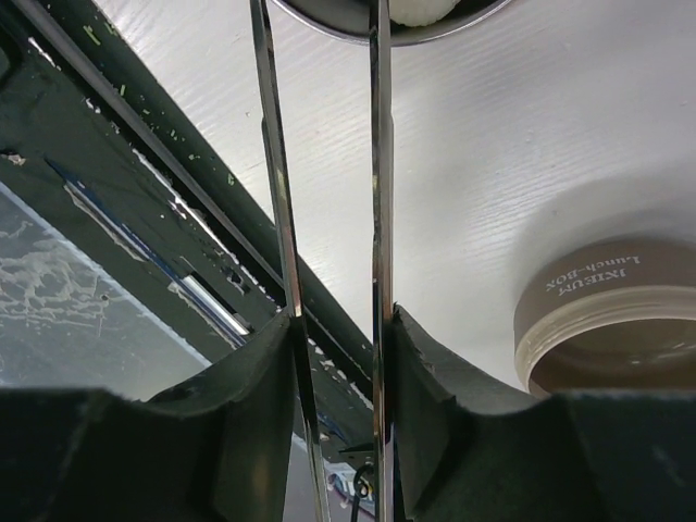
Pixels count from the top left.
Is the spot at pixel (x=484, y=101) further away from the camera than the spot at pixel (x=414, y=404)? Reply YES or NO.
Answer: YES
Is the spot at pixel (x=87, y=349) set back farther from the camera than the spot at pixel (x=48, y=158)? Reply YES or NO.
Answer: YES
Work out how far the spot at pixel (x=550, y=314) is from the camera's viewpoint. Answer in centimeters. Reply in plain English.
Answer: 21.0 centimeters, roughly.
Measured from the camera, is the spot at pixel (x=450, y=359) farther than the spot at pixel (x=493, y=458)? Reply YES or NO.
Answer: YES
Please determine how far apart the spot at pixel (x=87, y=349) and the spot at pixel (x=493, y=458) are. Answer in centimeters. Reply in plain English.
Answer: Close to 47.2 centimeters.
